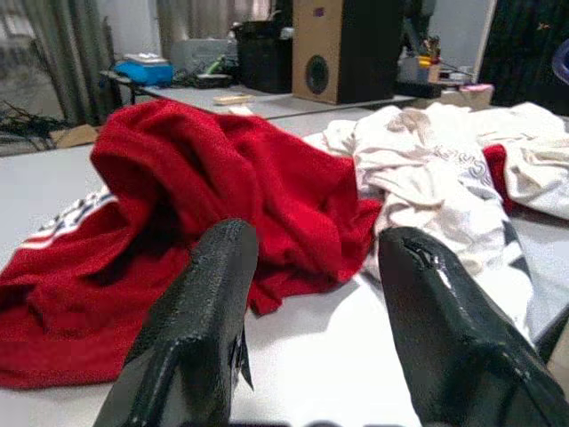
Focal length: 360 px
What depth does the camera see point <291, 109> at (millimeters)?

1002 mm

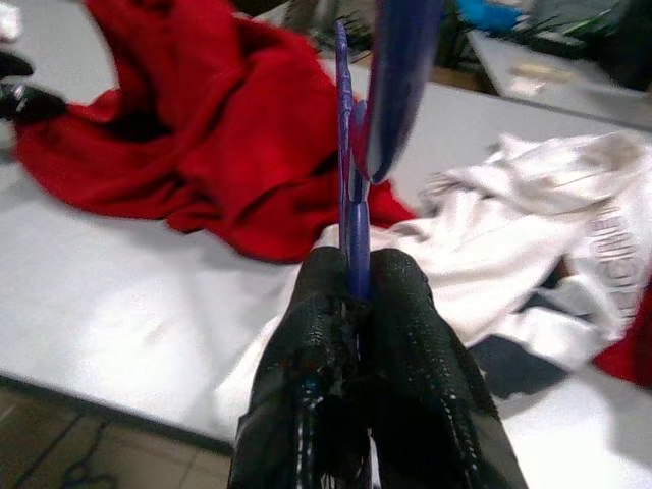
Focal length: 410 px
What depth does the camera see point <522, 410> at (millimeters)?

218 mm

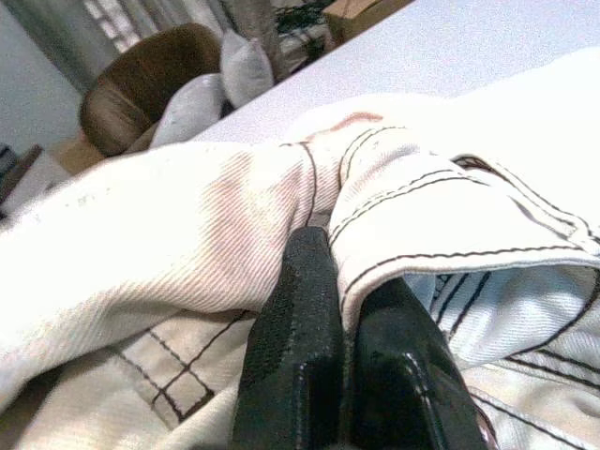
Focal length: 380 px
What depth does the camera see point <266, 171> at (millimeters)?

112 mm

